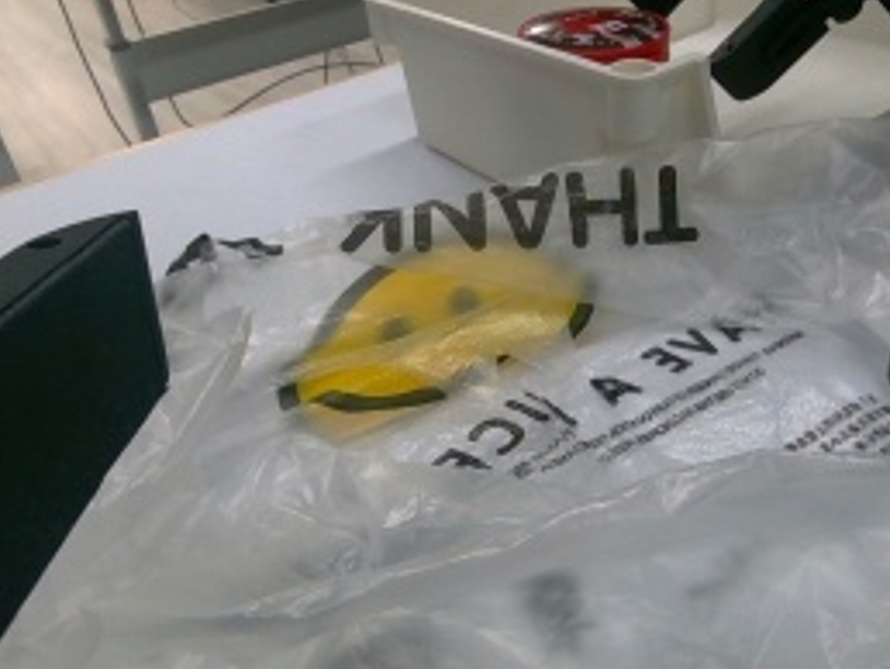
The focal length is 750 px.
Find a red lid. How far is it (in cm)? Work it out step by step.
Location: (612, 36)
Edges: (522, 36), (667, 36)
Size in pixels = 667 − 522 = 145 px
Physical size ≈ 5.9 cm
Depth = focal length × physical size ÷ size in pixels = 750 × 5.9 ÷ 145 = 30.5 cm
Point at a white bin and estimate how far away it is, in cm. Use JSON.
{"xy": [522, 108], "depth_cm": 31.2}
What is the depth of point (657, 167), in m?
0.262
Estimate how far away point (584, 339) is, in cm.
25.6
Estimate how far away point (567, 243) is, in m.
0.255
